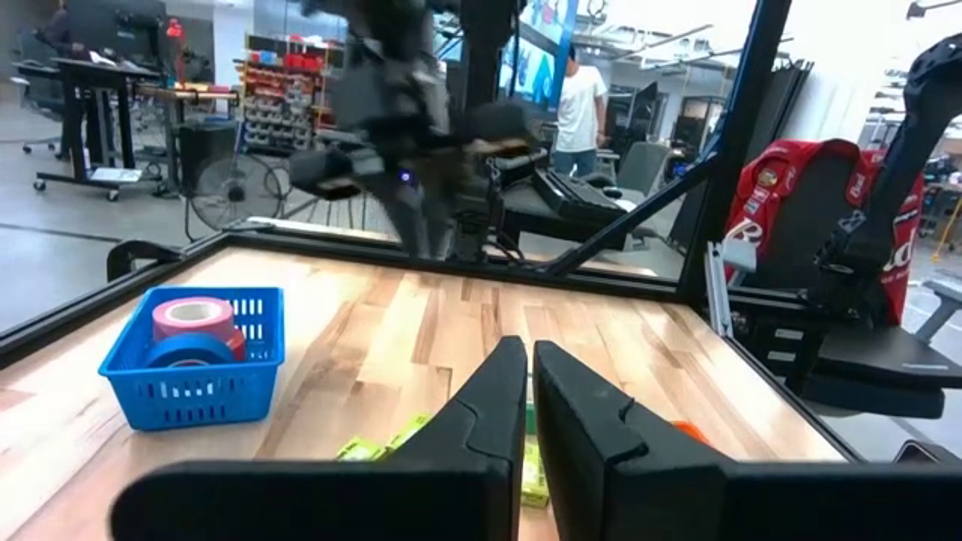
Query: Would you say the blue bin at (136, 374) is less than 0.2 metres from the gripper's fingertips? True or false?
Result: false
